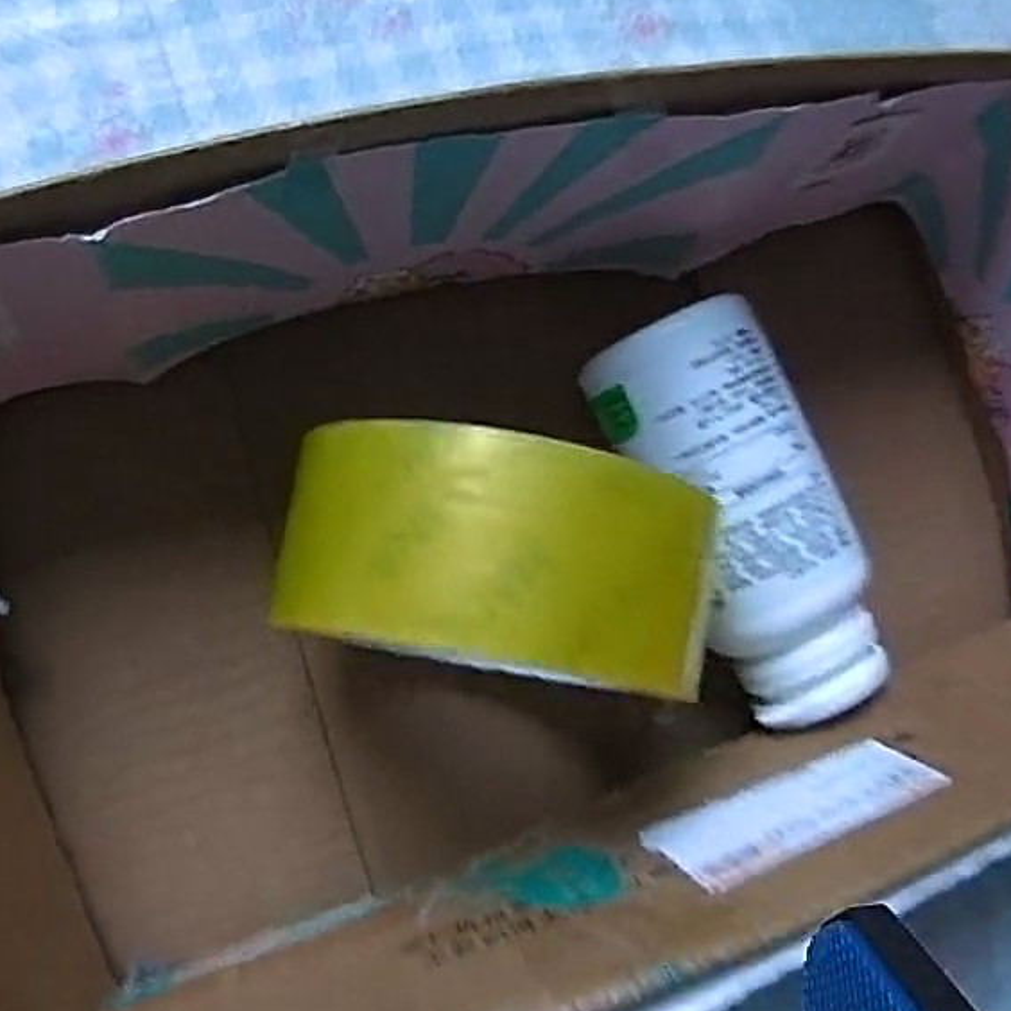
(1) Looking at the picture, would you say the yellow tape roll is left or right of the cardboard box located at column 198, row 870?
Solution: right
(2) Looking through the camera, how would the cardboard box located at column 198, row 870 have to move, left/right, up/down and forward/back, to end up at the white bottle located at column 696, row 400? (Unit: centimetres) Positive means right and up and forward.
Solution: 12.1, 11.7, -2.3
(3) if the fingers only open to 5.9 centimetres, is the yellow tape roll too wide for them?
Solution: no
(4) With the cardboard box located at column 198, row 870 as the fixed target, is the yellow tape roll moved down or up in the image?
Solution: down
